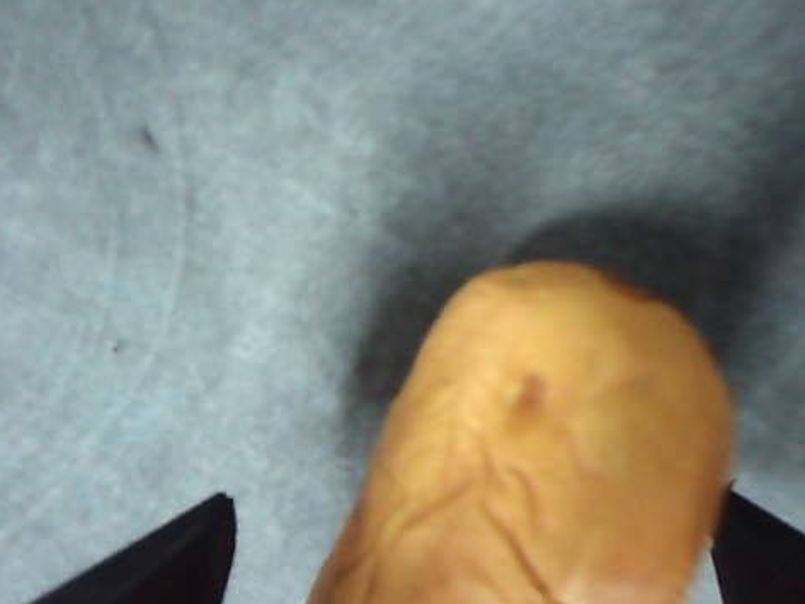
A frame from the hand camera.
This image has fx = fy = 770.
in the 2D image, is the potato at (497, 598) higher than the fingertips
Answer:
No.
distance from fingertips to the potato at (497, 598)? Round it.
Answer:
3 centimetres, roughly.
